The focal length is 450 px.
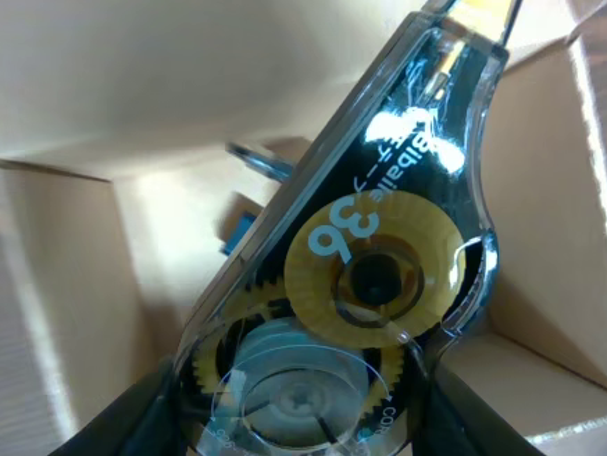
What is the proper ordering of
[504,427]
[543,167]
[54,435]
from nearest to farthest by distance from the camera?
[504,427] → [543,167] → [54,435]

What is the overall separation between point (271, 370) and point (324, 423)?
0.014 meters

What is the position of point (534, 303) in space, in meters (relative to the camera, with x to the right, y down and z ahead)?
(0.105, 0.035, 0.208)

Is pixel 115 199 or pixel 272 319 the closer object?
pixel 272 319

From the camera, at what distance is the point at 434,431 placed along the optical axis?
0.251 feet

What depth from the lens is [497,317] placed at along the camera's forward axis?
243 millimetres

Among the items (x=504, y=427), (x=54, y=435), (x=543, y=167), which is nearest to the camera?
(x=504, y=427)

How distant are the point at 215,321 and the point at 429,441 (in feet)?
0.140

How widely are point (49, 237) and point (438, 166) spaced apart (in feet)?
0.447

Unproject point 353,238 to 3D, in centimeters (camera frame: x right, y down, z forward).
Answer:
(0.8, 0.2, 7.6)

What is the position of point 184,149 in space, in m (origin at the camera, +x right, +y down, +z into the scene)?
(-0.060, -0.039, 0.224)

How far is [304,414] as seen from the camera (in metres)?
0.081

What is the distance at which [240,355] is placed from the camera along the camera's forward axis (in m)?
0.080

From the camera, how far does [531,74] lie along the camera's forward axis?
182 mm

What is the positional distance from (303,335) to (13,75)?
213 millimetres

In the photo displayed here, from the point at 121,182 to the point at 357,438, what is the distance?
0.189m

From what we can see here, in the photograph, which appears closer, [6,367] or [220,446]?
[220,446]

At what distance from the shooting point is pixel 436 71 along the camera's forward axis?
0.070 meters

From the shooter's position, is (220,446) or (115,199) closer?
(220,446)

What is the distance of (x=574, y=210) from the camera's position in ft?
0.574

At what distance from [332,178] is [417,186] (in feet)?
0.046

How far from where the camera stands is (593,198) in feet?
0.539

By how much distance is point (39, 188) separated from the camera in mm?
156
